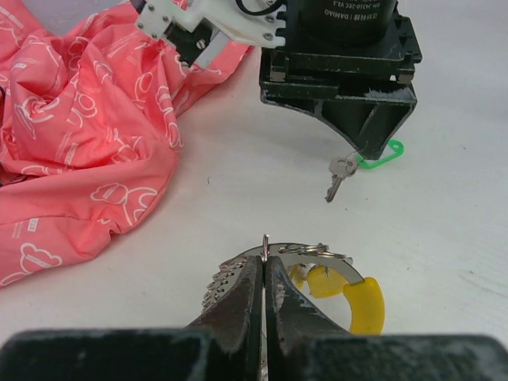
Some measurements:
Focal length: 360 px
If something struck the yellow-tagged key seen at column 364, row 295 on its right as seen in the photo, would the yellow-tagged key seen at column 364, row 295 move toward the edge or the middle of the frame? The middle.
To approach the yellow-tagged key seen at column 364, row 295 from its side facing away from the gripper, should you come in from the left or right, in the camera's view? Right.
